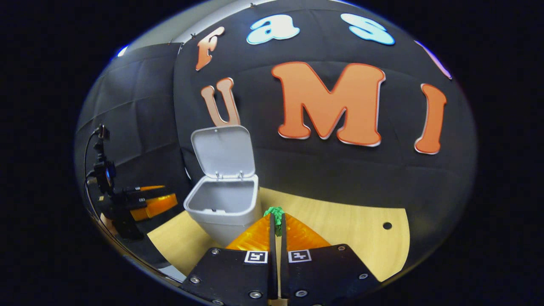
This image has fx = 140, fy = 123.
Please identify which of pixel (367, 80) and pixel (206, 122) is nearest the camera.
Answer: pixel (367, 80)
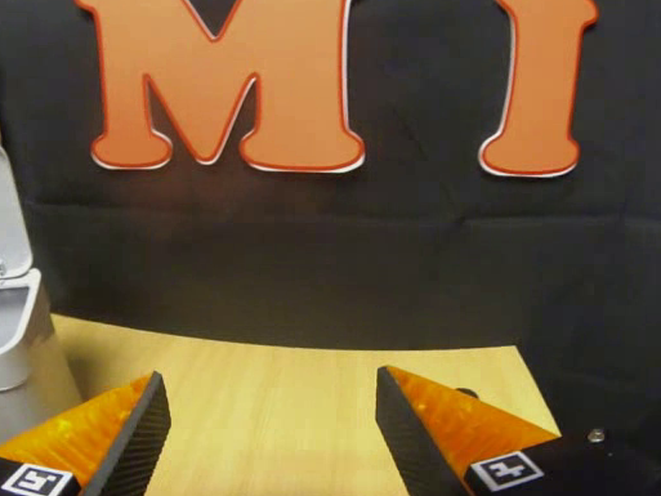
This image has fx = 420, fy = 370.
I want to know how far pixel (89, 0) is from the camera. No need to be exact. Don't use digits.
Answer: forty-two centimetres
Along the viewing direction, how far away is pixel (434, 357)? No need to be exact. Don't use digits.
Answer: seventy-four centimetres
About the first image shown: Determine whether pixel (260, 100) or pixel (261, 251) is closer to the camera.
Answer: pixel (261, 251)
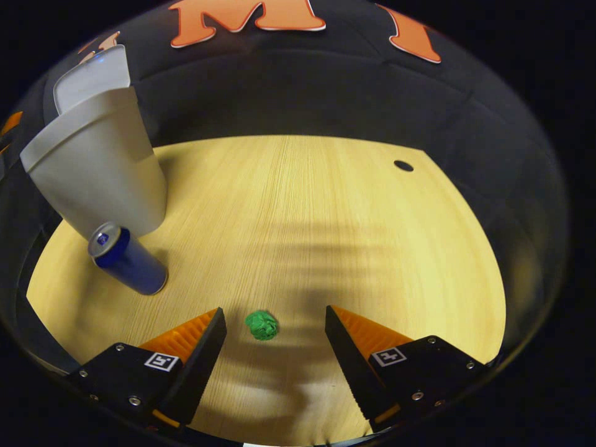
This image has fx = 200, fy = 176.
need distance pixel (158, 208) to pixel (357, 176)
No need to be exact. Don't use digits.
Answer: thirty-four centimetres
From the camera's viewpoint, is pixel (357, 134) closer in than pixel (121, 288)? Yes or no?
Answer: no
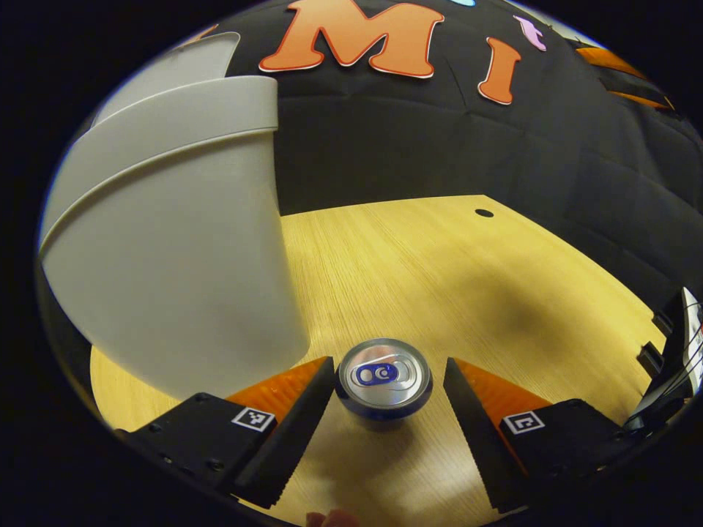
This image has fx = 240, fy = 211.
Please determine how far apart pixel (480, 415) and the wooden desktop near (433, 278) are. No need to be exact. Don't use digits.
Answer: thirty-one centimetres
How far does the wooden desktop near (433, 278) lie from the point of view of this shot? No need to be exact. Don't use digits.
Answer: thirty-seven centimetres
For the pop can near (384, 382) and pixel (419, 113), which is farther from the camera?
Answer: pixel (419, 113)
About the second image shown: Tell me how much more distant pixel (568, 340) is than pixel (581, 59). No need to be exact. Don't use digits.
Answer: twenty-seven centimetres
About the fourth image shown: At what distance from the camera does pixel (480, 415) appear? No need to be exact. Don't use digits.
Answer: seven centimetres
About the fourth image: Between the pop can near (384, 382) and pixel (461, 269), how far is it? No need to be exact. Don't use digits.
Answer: thirty-two centimetres
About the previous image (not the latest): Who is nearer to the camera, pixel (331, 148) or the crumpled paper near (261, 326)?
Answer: the crumpled paper near (261, 326)
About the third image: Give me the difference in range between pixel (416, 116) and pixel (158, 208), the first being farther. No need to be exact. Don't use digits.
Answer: twelve centimetres
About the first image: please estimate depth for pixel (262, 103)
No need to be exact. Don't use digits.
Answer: fifty-four centimetres
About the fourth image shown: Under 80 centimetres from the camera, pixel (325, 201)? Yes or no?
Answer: yes
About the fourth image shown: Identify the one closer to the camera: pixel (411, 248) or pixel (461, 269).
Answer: pixel (461, 269)
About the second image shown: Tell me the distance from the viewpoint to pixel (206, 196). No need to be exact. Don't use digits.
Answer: fifty-nine centimetres
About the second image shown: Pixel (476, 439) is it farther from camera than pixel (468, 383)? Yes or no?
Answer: no
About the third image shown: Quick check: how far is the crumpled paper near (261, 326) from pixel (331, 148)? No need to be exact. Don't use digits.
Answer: forty-one centimetres
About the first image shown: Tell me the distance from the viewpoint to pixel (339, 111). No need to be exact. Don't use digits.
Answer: forty-one centimetres
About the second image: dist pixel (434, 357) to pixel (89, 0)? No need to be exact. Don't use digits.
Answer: eighty-eight centimetres
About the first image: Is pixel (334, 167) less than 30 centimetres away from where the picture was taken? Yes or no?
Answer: no
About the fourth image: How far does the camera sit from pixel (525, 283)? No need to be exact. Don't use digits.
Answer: thirty-four centimetres
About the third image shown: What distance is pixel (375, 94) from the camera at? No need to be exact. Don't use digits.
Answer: thirty-five centimetres
